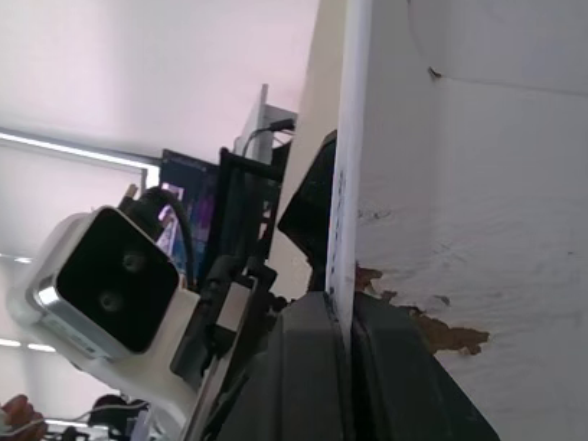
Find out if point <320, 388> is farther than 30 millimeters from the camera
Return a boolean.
True
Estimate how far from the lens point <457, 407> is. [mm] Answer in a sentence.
The distance from the camera to point <457, 407> is 65 millimeters.
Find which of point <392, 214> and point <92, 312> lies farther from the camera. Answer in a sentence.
Between point <392, 214> and point <92, 312>, the object deeper in the scene is point <92, 312>.
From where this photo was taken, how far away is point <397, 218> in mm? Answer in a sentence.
Point <397, 218> appears at a camera distance of 111 millimeters.
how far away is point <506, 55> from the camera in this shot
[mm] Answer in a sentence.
The distance from the camera to point <506, 55> is 117 millimeters.
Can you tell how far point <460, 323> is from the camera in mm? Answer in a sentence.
Looking through the camera, point <460, 323> is about 108 millimeters away.
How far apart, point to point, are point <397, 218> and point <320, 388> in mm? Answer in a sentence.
The 3D distance between point <397, 218> and point <320, 388> comes to 51 millimeters.
